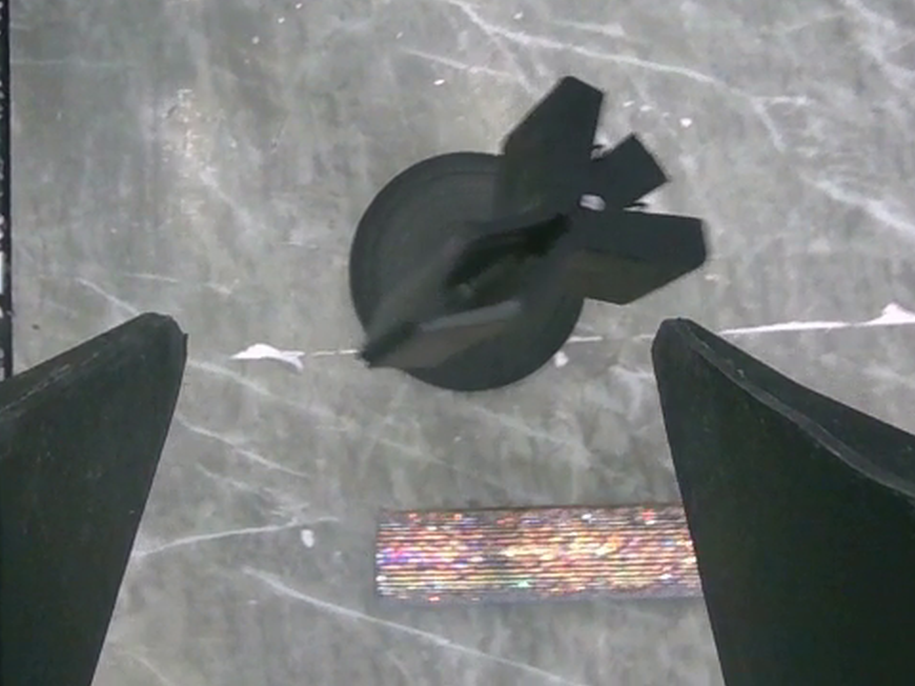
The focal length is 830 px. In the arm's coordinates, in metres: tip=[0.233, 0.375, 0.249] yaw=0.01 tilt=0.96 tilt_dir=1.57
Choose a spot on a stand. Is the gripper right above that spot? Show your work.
Stand: at (513, 262)
Where the gripper would land: (413, 329)
Error right in the picture ≈ 0.019 m
Error up in the picture ≈ 0.014 m
Picture right, in the arm's axes = (cos(yaw), sin(yaw)) = (cos(0.01), sin(0.01)) = (1.000, 0.010)
Picture up, in the arm's axes = (-sin(yaw), cos(yaw)) = (-0.010, 1.000)
Move = error right × picture right + error up × picture up = 0.019 × (1.000, 0.010) + 0.014 × (-0.010, 1.000) = (0.019, 0.014) m
Goal = tip + move = (0.233, 0.375) + (0.019, 0.014) = (0.252, 0.389) m
Distance to move = √(0.019² + 0.014²) = 0.024 m
Lined up (within 0.02 m)? 0.024 ≥ 0.02, so no
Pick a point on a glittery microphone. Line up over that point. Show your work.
Glittery microphone: at (536, 553)
Where the gripper would land: (413, 329)
Error right in the picture ≈ 0.046 m
Error up in the picture ≈ -0.100 m
Picture right, in the arm's axes = (cos(yaw), sin(yaw)) = (cos(0.01), sin(0.01)) = (1.000, 0.010)
Picture up, in the arm's axes = (-sin(yaw), cos(yaw)) = (-0.010, 1.000)
Move = error right × picture right + error up × picture up = 0.046 × (1.000, 0.010) + (-0.100) × (-0.010, 1.000) = (0.047, -0.100) m
Goal = tip + move = (0.233, 0.375) + (0.047, -0.100) = (0.280, 0.275) m
Distance to move = √(0.047² + (-0.100)²) = 0.110 m
Already lined up (within 0.02 m)? 0.110 ≥ 0.02, so no
